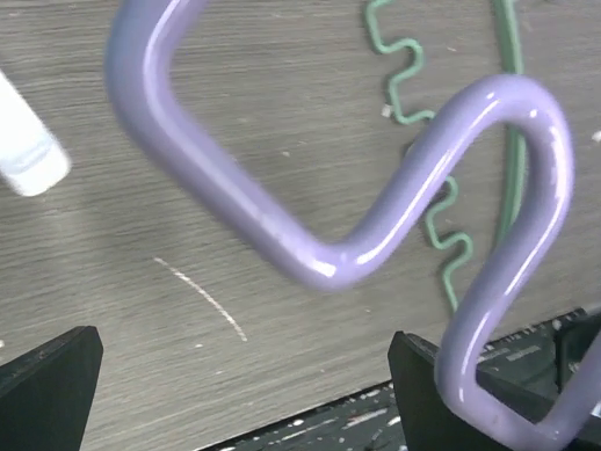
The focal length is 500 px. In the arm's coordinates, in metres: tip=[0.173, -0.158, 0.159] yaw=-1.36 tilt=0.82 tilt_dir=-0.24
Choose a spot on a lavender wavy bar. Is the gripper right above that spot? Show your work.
Lavender wavy bar: at (505, 99)
Going straight down, the gripper lands at: (133, 278)
Gap right in the picture ≈ 0.005 m
Gap up in the picture ≈ 0.055 m
Picture right, in the arm's axes = (cos(yaw), sin(yaw)) = (cos(-1.36), sin(-1.36)) = (0.209, -0.978)
Picture up, in the arm's axes = (-sin(yaw), cos(yaw)) = (0.978, 0.209)
Move = gap right × picture right + gap up × picture up = 0.005 × (0.209, -0.978) + 0.055 × (0.978, 0.209) = (0.055, 0.007) m
New position = tip + move = (0.173, -0.158) + (0.055, 0.007) = (0.228, -0.151) m
Distance to move = √(0.055² + 0.007²) = 0.055 m
Lined up (within 0.02 m)? 0.055 ≥ 0.02, so no
